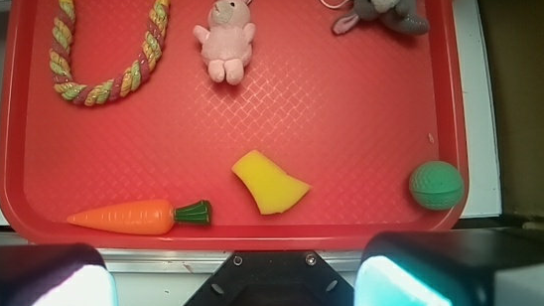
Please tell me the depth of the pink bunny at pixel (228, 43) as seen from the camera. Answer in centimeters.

26.3 cm.

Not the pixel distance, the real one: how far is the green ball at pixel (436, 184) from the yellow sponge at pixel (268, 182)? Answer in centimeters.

13.2 cm.

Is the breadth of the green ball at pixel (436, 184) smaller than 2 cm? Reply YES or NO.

NO.

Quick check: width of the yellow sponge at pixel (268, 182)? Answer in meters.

0.033 m.

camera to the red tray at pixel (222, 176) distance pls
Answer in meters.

0.278 m.

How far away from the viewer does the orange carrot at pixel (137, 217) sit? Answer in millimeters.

259 mm.

